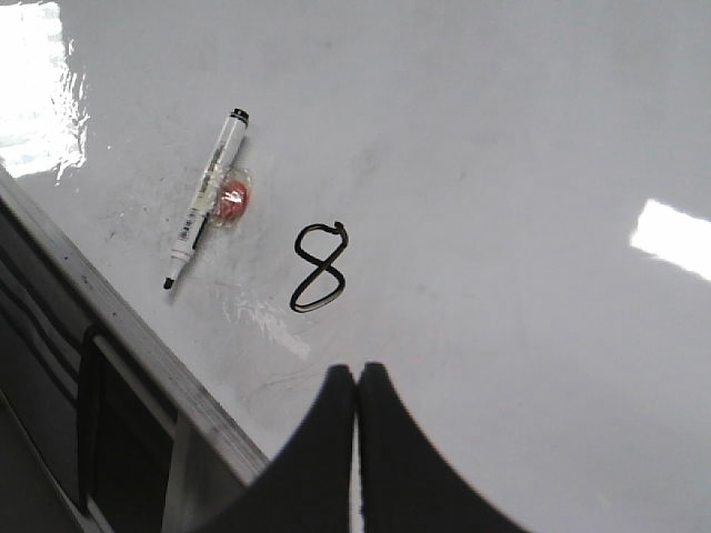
Which sits in front relative to the camera, pixel [173, 67] or pixel [470, 348]?
1) pixel [470, 348]
2) pixel [173, 67]
=> 1) pixel [470, 348]
At what distance from the camera does pixel [517, 161] appear?
1) 33 centimetres
2) 55 centimetres
=> 1) 33 centimetres
What's the camera's distance to pixel [242, 473]?
1) 7 centimetres
2) 63 centimetres
3) 31 centimetres
4) 15 centimetres
=> 3) 31 centimetres
I want to know how far pixel [258, 340] is from the camera.
1) 34 centimetres
2) 68 centimetres
=> 1) 34 centimetres
How far away does pixel [623, 221] sit from the point where this was shot?
1) 48 centimetres
2) 29 centimetres
=> 2) 29 centimetres
